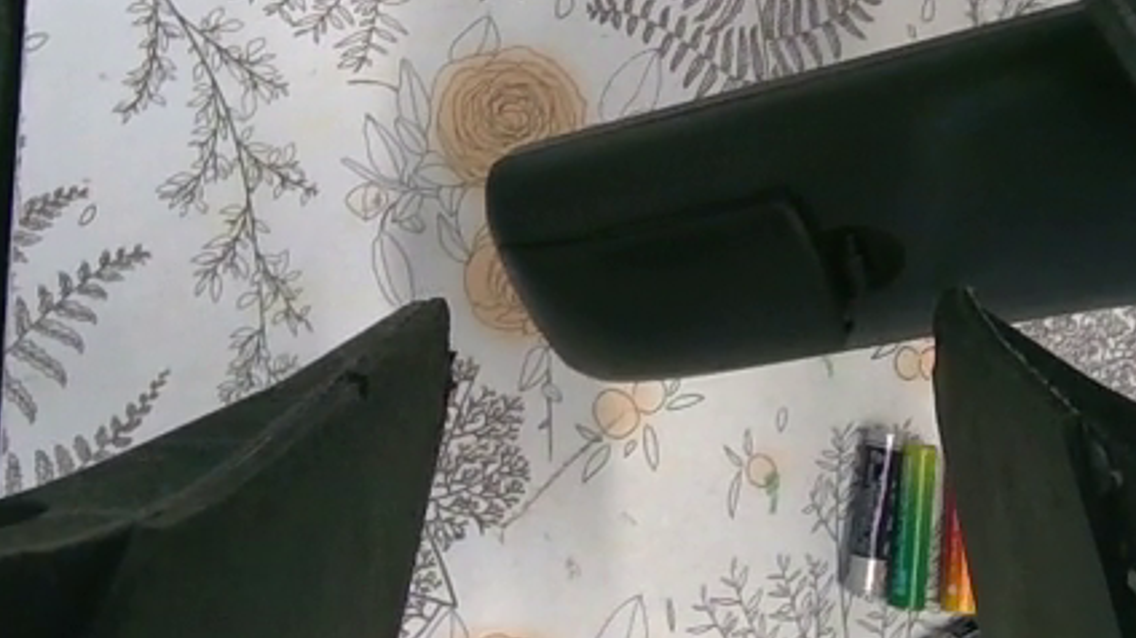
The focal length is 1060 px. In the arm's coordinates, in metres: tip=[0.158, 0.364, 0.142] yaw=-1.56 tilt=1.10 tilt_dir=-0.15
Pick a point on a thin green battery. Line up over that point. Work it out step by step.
Thin green battery: pixel (909, 572)
Going straight down, the gripper lands at: (659, 332)
Offset right in the image ~ 0.094 m
Offset up in the image ~ -0.054 m
Image right, in the arm's axes = (cos(yaw), sin(yaw)) = (cos(-1.56), sin(-1.56)) = (0.011, -1.000)
Image up, in the arm's axes = (-sin(yaw), cos(yaw)) = (1.000, 0.011)
Move = offset right * image right + offset up * image up = 0.094 * (0.011, -1.000) + (-0.054) * (1.000, 0.011) = (-0.053, -0.095) m
New position = tip + move = (0.158, 0.364) + (-0.053, -0.095) = (0.105, 0.269) m
Length of the move = sqrt((-0.053)**2 + (-0.095)**2) = 0.109 m
Lined up before moving (within 0.02 m)? 0.109 >= 0.02, so no
